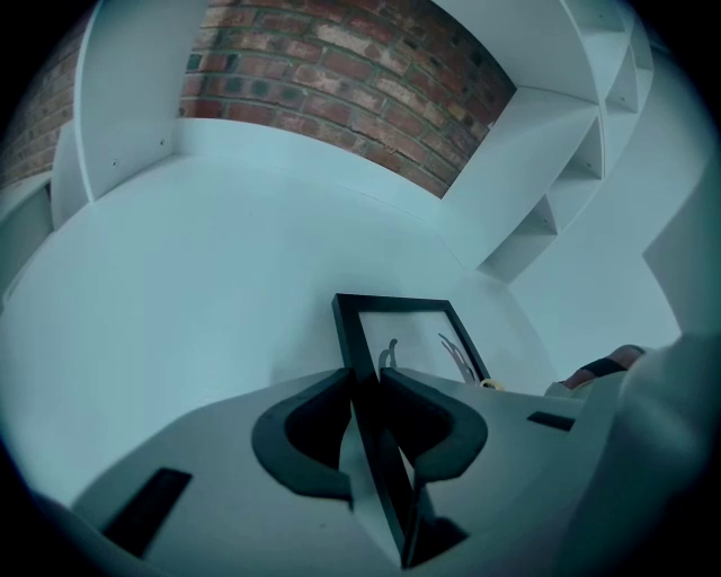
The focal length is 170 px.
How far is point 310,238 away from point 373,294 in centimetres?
9.2

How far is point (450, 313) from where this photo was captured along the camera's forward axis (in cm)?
18.6

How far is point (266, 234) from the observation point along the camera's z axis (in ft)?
0.499

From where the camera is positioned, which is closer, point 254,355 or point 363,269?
point 254,355

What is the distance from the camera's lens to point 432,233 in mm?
417

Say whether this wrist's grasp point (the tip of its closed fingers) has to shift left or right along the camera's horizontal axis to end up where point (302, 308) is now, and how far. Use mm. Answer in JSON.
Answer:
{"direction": "left", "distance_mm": 51}

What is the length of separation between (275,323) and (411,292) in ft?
0.479

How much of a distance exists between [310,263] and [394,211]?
1.062 feet

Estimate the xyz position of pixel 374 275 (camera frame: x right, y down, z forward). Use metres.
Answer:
(0.014, -0.013, 0.182)

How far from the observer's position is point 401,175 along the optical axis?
17.55 inches

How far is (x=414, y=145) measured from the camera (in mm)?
382

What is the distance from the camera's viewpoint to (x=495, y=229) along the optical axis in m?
0.307

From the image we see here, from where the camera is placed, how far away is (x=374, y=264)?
0.198m

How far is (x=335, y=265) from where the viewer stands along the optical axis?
0.541 feet

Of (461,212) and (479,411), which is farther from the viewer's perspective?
(461,212)

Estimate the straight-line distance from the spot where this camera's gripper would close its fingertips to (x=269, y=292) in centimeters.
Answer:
9.0

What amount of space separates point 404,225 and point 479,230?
7.13 inches

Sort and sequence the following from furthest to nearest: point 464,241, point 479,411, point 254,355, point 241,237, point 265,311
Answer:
point 464,241 → point 241,237 → point 265,311 → point 254,355 → point 479,411

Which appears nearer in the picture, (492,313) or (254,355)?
(254,355)

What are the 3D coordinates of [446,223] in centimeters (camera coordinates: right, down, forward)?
(23.6, -17.8, 42.7)

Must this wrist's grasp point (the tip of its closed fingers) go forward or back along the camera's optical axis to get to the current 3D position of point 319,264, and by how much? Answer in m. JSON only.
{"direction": "forward", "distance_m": 0.047}

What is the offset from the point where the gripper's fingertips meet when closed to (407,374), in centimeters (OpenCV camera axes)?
(1.7, -0.6, -2.5)

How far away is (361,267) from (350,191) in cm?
27.2

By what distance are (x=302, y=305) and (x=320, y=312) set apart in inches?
0.55

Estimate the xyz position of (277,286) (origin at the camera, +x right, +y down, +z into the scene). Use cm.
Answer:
(-6.3, -0.1, 12.1)

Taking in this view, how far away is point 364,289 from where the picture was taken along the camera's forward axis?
0.526 feet

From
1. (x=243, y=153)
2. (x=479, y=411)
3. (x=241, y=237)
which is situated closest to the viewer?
(x=479, y=411)
